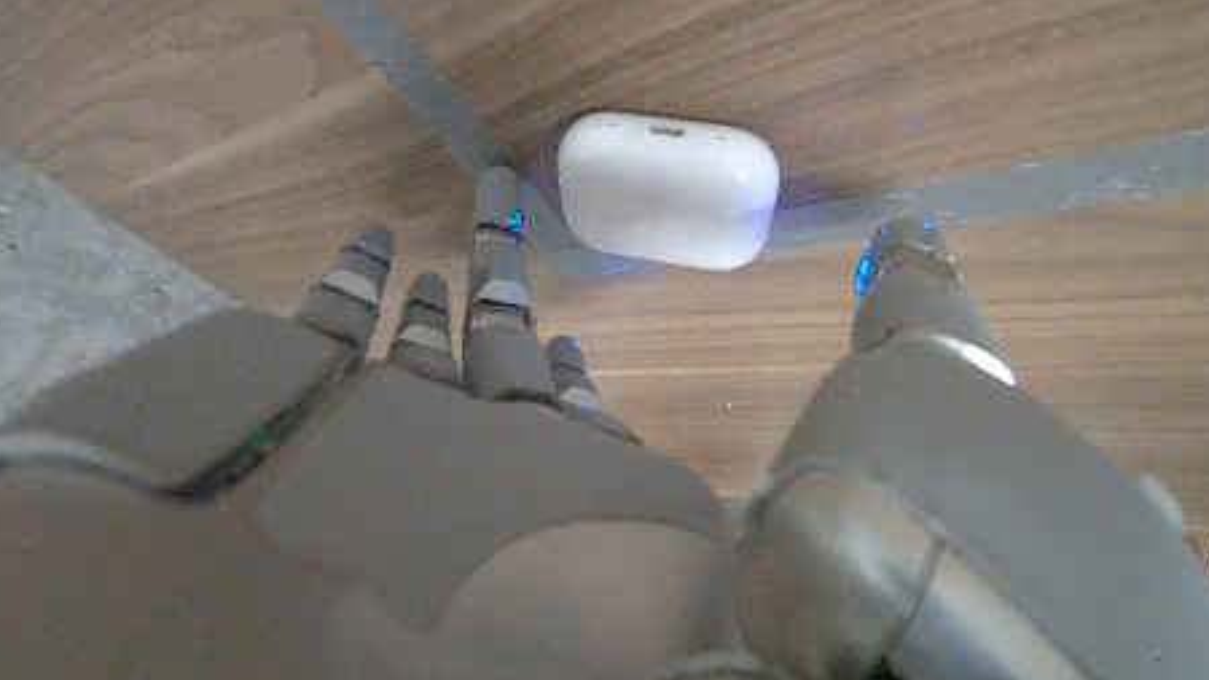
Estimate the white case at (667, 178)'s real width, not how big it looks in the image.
0.038 m
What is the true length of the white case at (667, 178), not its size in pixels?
0.057 m
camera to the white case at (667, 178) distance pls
0.153 m
